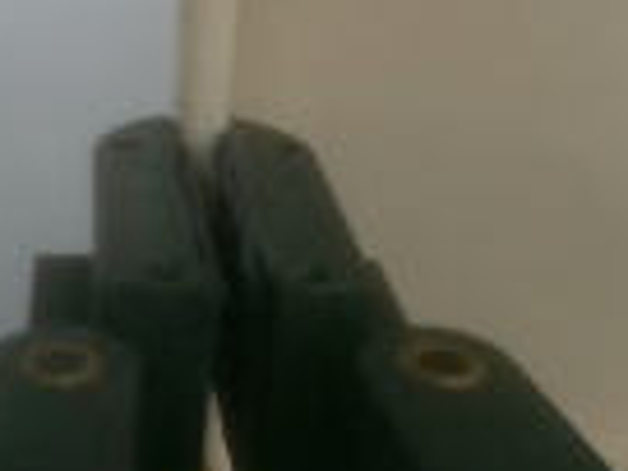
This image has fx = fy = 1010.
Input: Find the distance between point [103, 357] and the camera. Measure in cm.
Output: I'd say 7.0 centimetres.
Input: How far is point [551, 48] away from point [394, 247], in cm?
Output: Looks like 3.1 centimetres.
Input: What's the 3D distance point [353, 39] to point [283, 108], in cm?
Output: About 1.2 centimetres apart.
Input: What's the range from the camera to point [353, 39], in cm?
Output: I'd estimate 11.0 centimetres.
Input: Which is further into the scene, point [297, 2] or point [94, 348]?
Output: Point [297, 2] is deeper.
